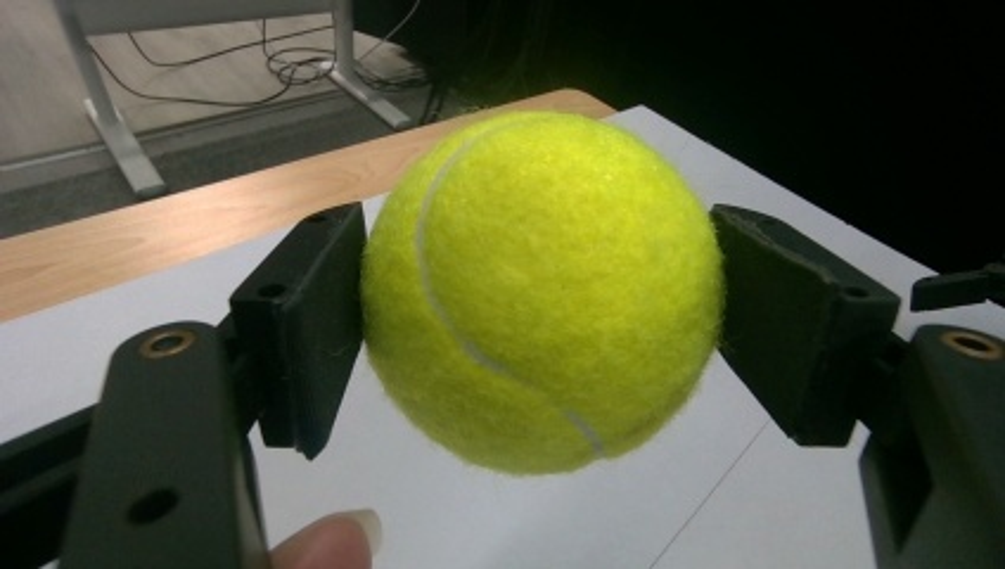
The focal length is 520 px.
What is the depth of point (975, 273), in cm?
33.3
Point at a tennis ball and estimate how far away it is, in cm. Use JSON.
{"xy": [541, 292], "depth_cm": 8.4}
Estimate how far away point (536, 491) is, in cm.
25.1
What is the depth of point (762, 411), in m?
0.312
